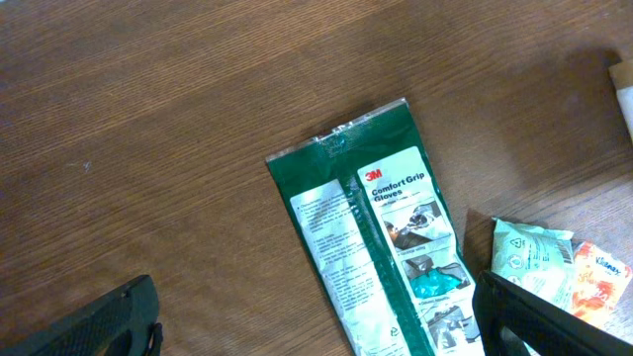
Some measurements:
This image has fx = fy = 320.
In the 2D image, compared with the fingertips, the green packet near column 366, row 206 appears higher.
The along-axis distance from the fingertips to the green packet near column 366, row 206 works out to 18.9 cm.
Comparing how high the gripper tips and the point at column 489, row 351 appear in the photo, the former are higher.
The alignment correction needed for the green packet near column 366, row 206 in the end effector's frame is 4.6 cm to the right and 8.4 cm down.
